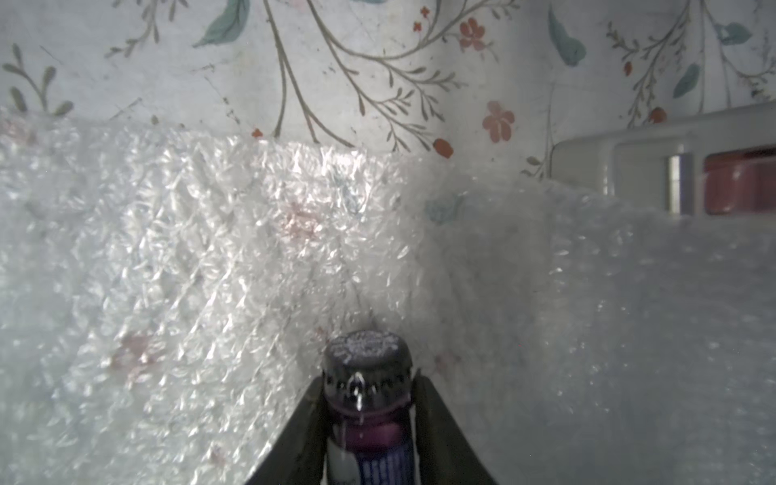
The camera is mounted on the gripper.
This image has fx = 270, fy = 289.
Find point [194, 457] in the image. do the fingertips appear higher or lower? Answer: higher
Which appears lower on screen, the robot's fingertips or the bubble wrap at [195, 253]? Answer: the robot's fingertips
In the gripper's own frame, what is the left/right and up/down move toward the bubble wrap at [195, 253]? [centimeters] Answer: left by 6.5 centimeters, up by 4.0 centimeters
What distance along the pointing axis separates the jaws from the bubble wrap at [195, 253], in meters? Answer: about 0.022 meters
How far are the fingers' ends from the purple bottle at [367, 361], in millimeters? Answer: about 25 millimeters
